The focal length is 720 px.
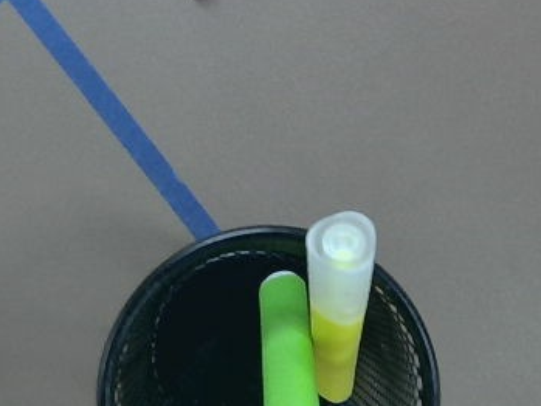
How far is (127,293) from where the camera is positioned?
280mm

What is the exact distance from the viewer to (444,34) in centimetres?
29.8

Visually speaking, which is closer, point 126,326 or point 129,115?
point 126,326

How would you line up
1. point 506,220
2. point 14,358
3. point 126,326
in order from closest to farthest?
point 126,326 < point 14,358 < point 506,220

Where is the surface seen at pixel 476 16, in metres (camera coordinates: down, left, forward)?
(-0.077, -0.085, 0.300)

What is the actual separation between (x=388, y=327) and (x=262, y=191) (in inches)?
3.55

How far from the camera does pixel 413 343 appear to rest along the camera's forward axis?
200 millimetres

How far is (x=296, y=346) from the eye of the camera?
186 mm

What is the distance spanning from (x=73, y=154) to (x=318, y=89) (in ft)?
0.333

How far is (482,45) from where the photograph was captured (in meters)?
0.299

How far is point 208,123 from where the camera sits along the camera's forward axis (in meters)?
0.287

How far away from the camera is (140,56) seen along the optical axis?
0.287 m

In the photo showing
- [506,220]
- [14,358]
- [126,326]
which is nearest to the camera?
[126,326]

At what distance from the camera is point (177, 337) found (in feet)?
0.908

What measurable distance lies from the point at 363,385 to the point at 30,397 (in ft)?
0.422

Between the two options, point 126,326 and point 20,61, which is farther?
point 20,61

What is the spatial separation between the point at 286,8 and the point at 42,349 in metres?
0.167

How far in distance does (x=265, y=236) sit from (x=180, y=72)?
113mm

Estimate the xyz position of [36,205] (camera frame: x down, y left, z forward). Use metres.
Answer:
(0.001, 0.092, 0.279)

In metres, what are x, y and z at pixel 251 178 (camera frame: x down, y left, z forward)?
(-0.010, 0.008, 0.287)

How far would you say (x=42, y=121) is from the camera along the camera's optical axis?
0.282 metres

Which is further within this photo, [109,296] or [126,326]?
[109,296]

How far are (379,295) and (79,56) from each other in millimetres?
159
